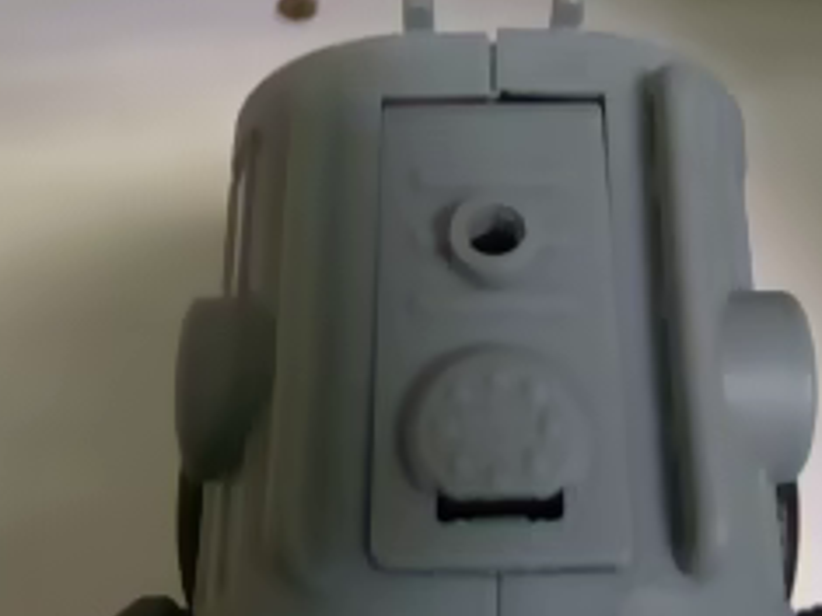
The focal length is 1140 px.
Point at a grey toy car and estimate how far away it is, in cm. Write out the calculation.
Location: (484, 369)
Endpoints: (187, 472), (795, 472)
Span in the image = 795 - 187 = 608 px
Physical span ≈ 4.5 cm
Distance from the camera = focal length × physical span / span in the image = 1140 × 4.5 / 608 = 8.4 cm
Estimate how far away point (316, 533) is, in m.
0.078
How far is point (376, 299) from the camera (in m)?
0.084
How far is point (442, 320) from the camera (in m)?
0.083
